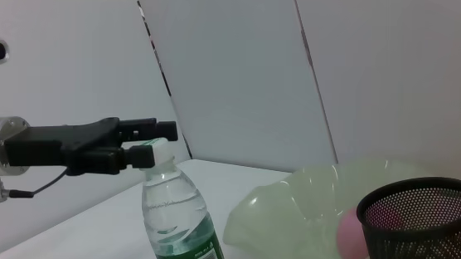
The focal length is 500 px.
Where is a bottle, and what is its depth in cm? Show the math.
Position in the image: (188, 252)
Edges: (155, 254), (215, 232)
Span in the image = √((215 - 155)² + (254 - 232)²) = 64 px
Physical span ≈ 5.8 cm
Distance = focal length · physical span / span in the image = 500 · 5.8 / 64 = 45.3 cm
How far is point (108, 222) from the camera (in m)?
0.832
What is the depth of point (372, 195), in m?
0.386
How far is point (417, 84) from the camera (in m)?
0.543
